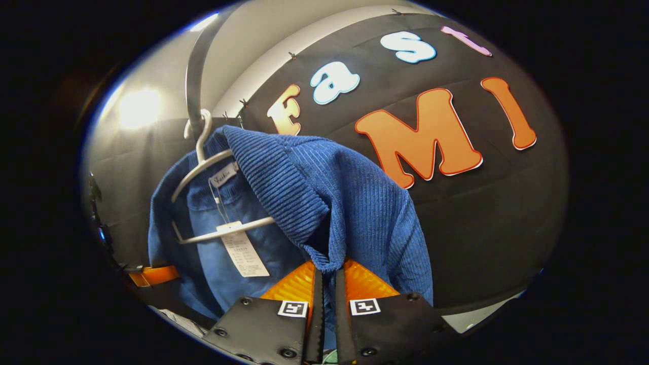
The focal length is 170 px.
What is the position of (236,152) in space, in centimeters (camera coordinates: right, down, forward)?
(-8.1, -3.4, 12.8)

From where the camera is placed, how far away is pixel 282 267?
0.185 metres

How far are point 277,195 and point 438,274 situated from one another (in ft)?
2.427

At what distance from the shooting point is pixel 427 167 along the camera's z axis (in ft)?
1.498

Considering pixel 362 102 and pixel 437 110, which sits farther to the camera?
pixel 362 102

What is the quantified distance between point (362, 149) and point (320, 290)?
0.573m

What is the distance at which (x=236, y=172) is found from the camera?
6.69 inches

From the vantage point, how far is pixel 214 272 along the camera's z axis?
16.8 centimetres

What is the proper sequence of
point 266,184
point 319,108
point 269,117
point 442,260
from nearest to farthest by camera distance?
point 266,184 < point 442,260 < point 319,108 < point 269,117

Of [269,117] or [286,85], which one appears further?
[269,117]

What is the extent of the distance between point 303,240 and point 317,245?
13mm

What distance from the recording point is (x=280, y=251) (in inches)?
7.29

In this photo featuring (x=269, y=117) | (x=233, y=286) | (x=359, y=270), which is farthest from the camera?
(x=269, y=117)

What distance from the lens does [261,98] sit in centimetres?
90.3

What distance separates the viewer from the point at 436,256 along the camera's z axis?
0.469 metres

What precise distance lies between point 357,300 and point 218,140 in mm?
213

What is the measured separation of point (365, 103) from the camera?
53.2 centimetres

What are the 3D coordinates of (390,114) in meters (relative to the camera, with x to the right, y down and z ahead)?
(0.228, -0.288, 0.488)

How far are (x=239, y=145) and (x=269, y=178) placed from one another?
1.85 inches

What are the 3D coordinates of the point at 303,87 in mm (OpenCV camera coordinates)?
(-116, -581, 694)

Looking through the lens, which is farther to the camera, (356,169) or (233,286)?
(233,286)

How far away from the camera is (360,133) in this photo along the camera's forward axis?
573mm

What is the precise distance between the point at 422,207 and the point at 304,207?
513 millimetres
